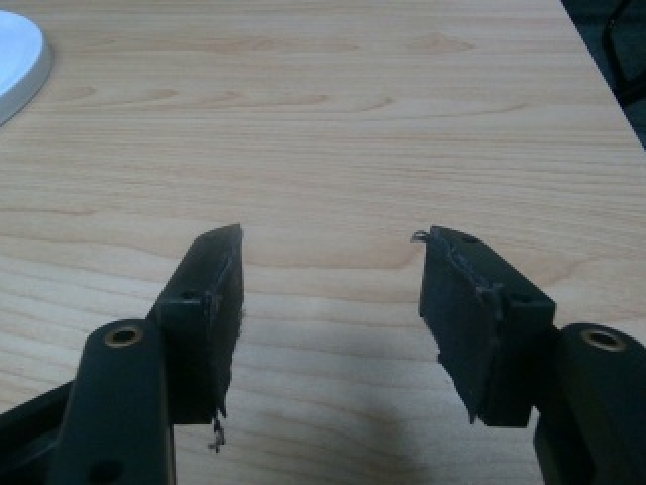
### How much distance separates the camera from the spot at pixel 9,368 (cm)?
The spot at pixel 9,368 lies at roughly 13.1 cm from the camera.

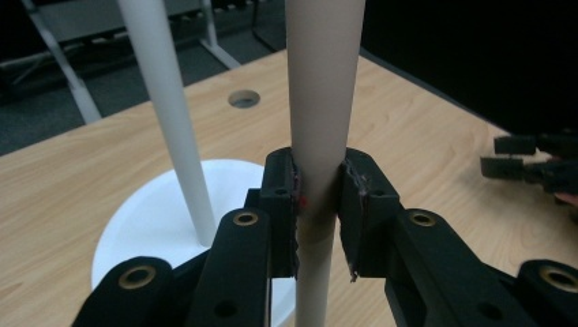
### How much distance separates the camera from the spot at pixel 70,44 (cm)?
The spot at pixel 70,44 lies at roughly 160.9 cm from the camera.

